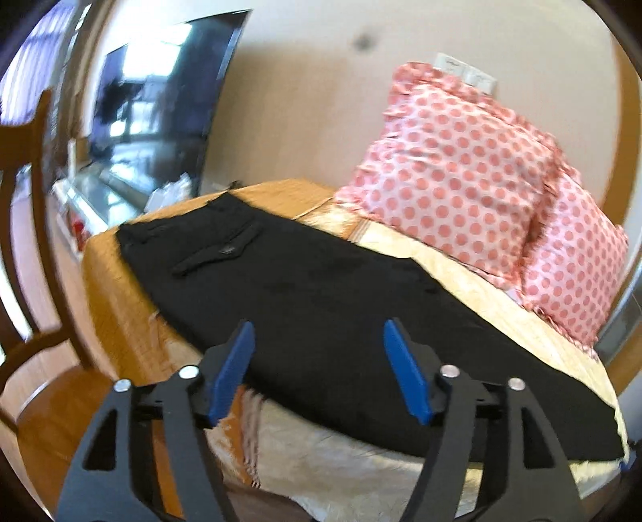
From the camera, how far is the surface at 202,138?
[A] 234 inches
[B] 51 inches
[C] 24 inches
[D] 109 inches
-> C
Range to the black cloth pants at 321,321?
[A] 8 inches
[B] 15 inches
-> A
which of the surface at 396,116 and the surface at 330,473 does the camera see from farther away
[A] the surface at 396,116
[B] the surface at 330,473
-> A
